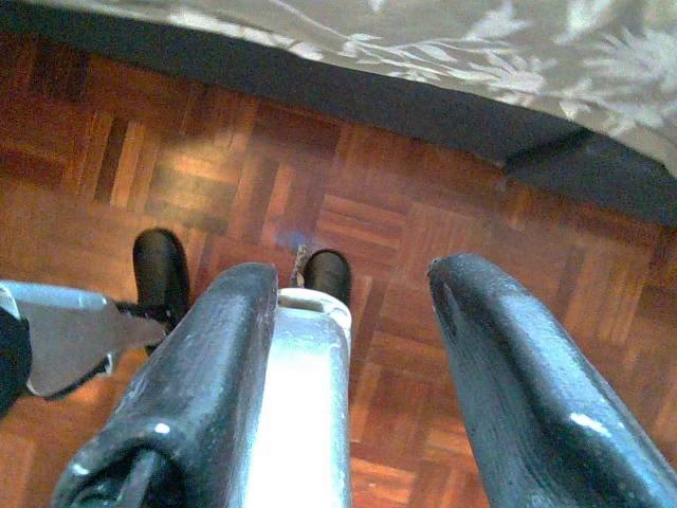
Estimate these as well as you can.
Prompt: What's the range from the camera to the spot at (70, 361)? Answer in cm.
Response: ~37.2 cm.

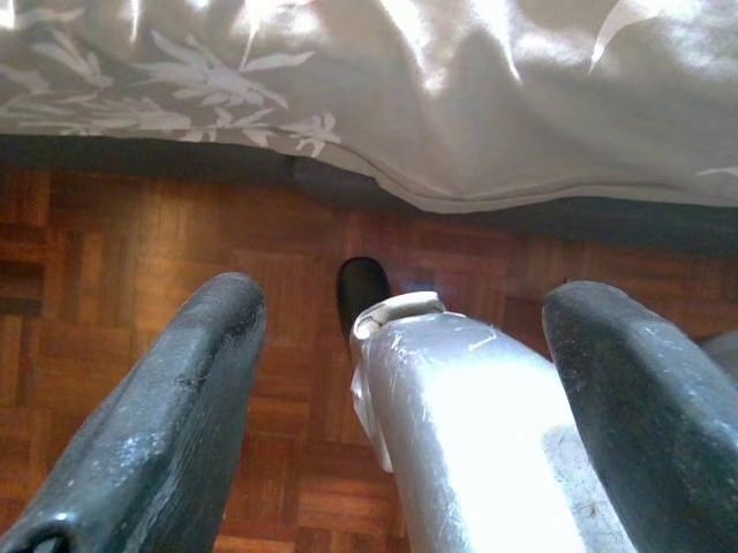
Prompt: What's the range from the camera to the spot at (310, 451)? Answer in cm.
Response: ~68.1 cm.

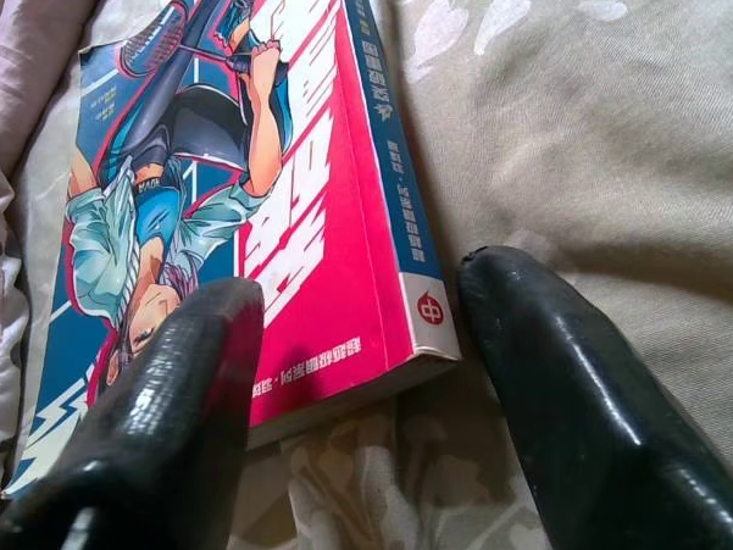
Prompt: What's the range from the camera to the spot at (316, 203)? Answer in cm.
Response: ~11.9 cm.

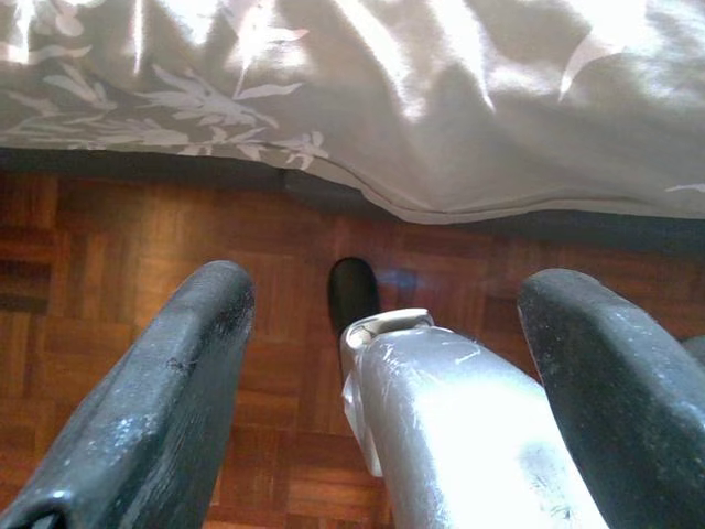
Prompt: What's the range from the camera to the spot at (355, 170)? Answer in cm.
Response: ~35.9 cm.

